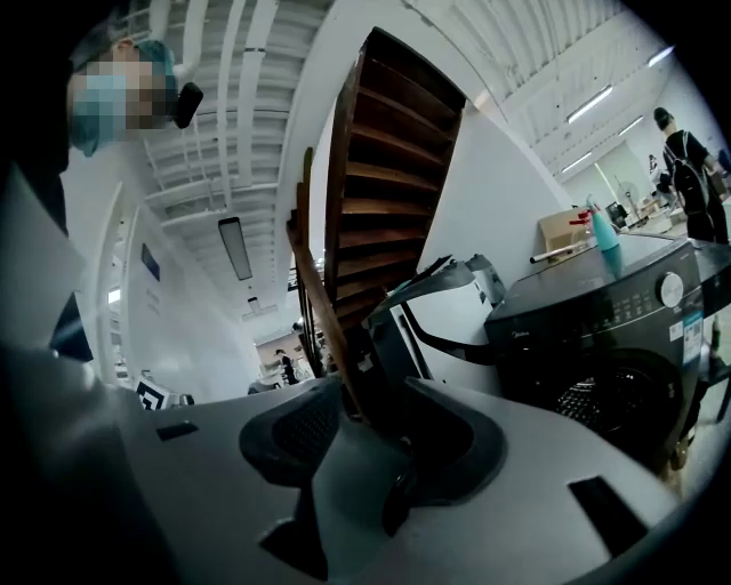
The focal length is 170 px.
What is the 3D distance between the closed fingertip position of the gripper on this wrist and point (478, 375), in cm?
78.2

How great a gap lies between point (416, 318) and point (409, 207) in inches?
51.67

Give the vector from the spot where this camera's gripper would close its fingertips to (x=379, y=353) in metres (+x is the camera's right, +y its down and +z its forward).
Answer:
(0.079, 0.309, 0.932)

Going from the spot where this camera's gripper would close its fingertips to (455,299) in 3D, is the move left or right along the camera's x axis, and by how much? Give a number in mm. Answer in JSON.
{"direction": "right", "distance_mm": 387}

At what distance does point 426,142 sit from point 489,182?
0.72 metres

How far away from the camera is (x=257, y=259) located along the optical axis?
2.40 metres

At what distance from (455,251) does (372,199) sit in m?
1.07

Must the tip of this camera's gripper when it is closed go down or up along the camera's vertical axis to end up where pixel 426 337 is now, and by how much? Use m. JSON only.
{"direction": "down", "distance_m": 0.145}

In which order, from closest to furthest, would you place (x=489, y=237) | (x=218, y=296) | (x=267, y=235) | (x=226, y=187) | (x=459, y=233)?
(x=226, y=187) → (x=489, y=237) → (x=459, y=233) → (x=267, y=235) → (x=218, y=296)

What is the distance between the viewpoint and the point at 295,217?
1753mm

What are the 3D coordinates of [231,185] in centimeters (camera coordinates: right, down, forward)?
(-110.4, -88.7, 103.7)

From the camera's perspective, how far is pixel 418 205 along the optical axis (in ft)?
5.68

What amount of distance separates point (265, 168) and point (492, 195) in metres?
2.16

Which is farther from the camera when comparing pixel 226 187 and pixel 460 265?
pixel 226 187

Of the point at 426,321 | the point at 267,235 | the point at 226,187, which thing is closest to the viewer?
the point at 426,321

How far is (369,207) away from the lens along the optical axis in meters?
1.33

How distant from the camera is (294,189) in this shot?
1.39 m

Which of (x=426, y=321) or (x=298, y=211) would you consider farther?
(x=298, y=211)

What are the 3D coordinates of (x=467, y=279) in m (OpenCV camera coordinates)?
(0.494, -0.079, 0.787)

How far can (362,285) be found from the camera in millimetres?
1886

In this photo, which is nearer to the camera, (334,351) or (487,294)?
(487,294)

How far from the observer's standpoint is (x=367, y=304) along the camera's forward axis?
208.8 centimetres

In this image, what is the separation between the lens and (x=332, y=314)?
1.65 meters

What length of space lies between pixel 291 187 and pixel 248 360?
338.4 centimetres

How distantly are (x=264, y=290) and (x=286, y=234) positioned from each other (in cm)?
196.9

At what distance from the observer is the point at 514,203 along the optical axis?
120.4 cm

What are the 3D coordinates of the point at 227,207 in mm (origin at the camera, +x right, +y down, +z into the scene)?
(-1194, -750, 1138)
